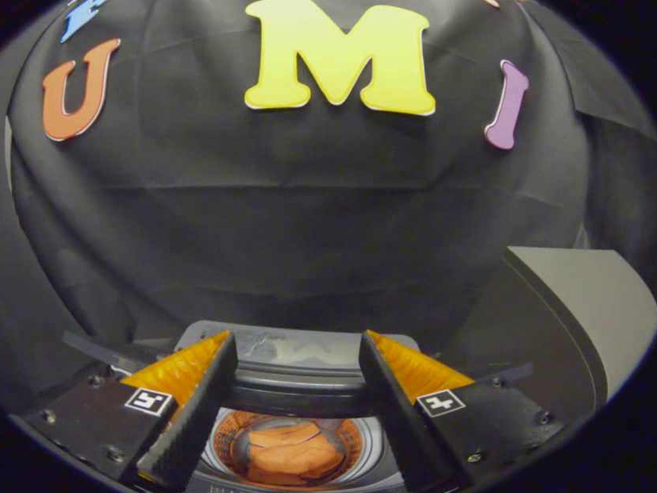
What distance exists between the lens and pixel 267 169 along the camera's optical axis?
1.500ft

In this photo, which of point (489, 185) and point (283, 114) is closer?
point (283, 114)

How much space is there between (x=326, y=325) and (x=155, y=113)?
2.528 ft

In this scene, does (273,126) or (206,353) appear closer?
(206,353)

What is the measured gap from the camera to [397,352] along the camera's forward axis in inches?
4.91

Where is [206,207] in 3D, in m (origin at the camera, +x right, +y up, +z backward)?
(-0.254, 0.092, -0.487)

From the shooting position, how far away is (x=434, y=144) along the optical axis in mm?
460

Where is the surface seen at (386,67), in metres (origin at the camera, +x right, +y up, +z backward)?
(0.121, 0.376, -0.350)

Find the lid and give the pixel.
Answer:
(297, 353)

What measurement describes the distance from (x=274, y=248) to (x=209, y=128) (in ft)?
1.071

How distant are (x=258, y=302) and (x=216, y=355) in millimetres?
574

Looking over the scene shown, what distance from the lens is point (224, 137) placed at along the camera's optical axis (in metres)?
0.407

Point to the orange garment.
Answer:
(290, 452)

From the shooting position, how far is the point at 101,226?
0.466 m

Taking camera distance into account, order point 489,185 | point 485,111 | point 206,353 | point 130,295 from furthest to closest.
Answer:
point 130,295
point 489,185
point 485,111
point 206,353

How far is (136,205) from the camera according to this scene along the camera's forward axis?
0.455m

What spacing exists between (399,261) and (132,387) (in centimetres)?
62.0

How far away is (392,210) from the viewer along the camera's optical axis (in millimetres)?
541

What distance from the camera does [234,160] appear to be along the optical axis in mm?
437
